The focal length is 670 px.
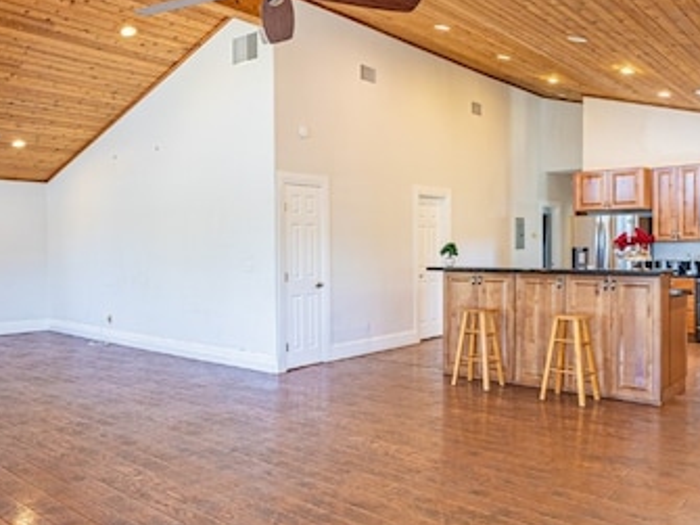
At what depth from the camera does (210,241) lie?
24.4ft

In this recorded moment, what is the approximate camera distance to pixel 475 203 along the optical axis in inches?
396

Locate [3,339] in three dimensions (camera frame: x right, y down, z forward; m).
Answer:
(-5.08, 1.13, 9.24)

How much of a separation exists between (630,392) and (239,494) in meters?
3.59

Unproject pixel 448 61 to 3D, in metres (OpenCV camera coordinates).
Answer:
(1.30, -2.74, 9.37)

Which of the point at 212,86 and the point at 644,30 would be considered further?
the point at 212,86

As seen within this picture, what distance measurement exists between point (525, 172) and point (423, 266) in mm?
3379

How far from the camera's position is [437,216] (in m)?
9.33

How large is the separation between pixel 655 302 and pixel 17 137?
24.9 ft

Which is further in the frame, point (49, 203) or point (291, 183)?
point (49, 203)

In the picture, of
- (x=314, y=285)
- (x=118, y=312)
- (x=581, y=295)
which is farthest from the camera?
(x=118, y=312)

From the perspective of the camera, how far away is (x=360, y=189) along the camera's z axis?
787cm

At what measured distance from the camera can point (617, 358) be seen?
19.0 feet

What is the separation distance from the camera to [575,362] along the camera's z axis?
226 inches

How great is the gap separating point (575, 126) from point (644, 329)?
667 centimetres

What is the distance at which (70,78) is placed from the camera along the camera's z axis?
7392 mm

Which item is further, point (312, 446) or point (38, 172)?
point (38, 172)

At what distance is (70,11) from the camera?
6.13m

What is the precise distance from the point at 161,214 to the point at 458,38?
403 centimetres

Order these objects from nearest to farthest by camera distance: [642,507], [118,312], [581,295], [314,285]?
[642,507] < [581,295] < [314,285] < [118,312]

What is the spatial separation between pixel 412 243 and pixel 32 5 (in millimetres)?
5159

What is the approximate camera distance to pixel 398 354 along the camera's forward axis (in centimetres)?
796

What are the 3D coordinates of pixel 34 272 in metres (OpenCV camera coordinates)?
(-5.05, 0.17, 10.16)
